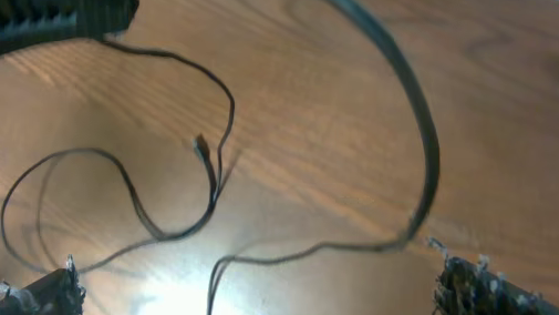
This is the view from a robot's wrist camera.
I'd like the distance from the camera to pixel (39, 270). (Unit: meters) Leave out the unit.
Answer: 0.493
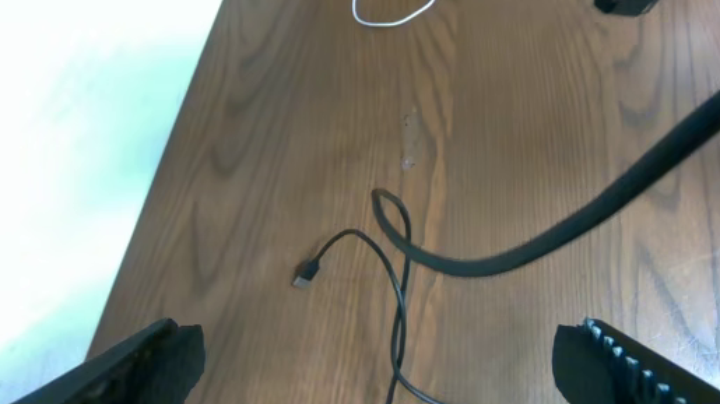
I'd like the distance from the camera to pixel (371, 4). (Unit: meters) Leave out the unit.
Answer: 0.616
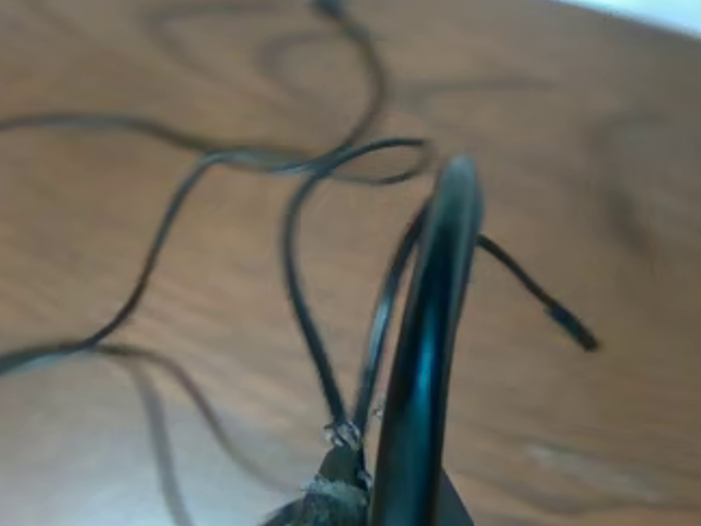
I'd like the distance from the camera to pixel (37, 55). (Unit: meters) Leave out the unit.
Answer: 0.520
